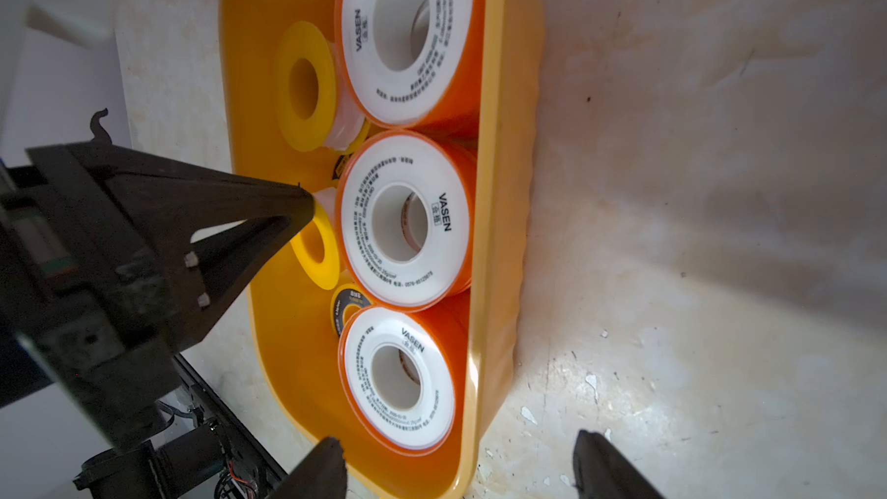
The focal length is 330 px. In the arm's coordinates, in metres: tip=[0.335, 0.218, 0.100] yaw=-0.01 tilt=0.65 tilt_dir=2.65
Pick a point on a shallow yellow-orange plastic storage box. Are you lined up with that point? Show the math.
Shallow yellow-orange plastic storage box: at (424, 483)
Spot straight below the gripper: (561, 346)
Gap right in the picture ≈ -0.043 m
Gap up in the picture ≈ -0.053 m
Picture right, in the arm's axes = (cos(yaw), sin(yaw)) = (cos(-0.01), sin(-0.01)) = (1.000, -0.010)
Picture up, in the arm's axes = (-sin(yaw), cos(yaw)) = (0.010, 1.000)
Move = gap right × picture right + gap up × picture up = -0.043 × (1.000, -0.010) + (-0.053) × (0.010, 1.000) = (-0.044, -0.053) m
New position = tip + move = (0.335, 0.218) + (-0.044, -0.053) = (0.291, 0.165) m
Distance to move = √((-0.044)² + (-0.053)²) = 0.069 m
Lined up (within 0.02 m)? 0.069 ≥ 0.02, so no
